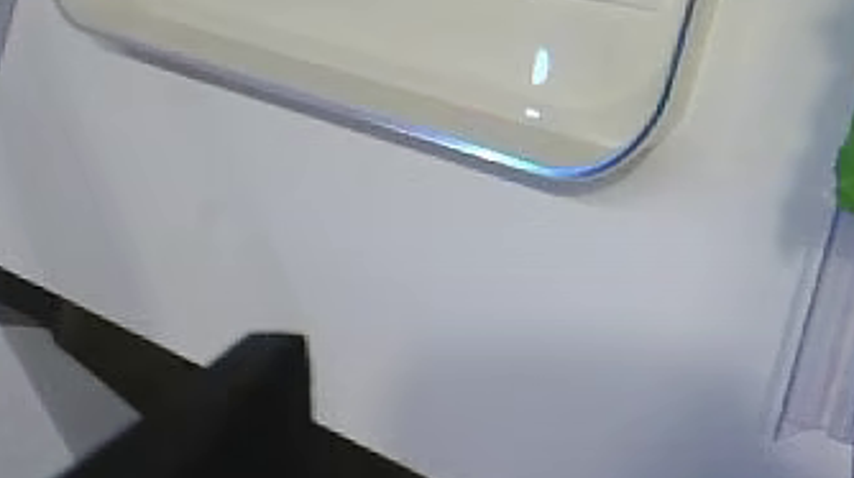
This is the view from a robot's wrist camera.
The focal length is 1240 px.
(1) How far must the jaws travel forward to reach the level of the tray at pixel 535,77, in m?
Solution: 0.232 metres
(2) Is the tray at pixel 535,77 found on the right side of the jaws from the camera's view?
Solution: No
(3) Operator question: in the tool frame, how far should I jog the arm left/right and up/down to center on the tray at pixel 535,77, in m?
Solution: 0.017 metres left, then 0.044 metres down
